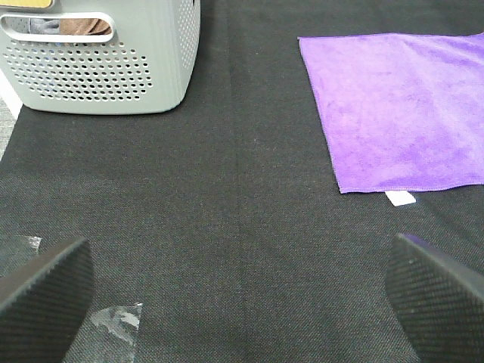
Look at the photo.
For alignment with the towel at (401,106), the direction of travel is right.
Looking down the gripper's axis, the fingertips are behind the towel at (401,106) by 34.7 centimetres.
